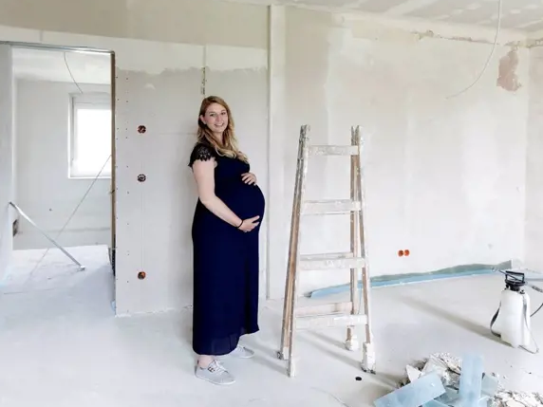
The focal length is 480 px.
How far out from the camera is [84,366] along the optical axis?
2.65 metres

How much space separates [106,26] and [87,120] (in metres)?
5.13

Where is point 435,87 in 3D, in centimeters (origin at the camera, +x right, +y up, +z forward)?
(152, 107, 452)

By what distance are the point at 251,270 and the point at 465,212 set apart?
9.68 feet

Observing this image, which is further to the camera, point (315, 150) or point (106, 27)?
point (106, 27)

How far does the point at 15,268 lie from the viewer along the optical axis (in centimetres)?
485

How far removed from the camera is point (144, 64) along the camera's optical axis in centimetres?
344

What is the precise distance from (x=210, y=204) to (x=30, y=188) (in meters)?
6.50

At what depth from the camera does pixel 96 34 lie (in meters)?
3.31

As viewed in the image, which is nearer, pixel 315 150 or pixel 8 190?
pixel 315 150

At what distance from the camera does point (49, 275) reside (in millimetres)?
4620

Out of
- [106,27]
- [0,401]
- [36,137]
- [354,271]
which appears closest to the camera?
[0,401]

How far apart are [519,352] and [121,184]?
280 cm

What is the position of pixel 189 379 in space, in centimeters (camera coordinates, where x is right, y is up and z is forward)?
(-43, -92, 250)

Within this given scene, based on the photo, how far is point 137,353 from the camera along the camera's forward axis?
2844 millimetres

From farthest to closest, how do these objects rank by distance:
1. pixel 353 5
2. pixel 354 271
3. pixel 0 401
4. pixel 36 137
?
pixel 36 137 → pixel 353 5 → pixel 354 271 → pixel 0 401

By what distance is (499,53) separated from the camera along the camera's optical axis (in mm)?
4787

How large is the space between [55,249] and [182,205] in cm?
304

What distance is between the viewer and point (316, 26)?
400cm

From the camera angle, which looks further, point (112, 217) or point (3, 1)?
point (112, 217)

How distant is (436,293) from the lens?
4.17 metres

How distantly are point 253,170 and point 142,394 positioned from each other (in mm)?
1983

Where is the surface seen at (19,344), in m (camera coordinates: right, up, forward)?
(-1.55, -0.87, 2.95)
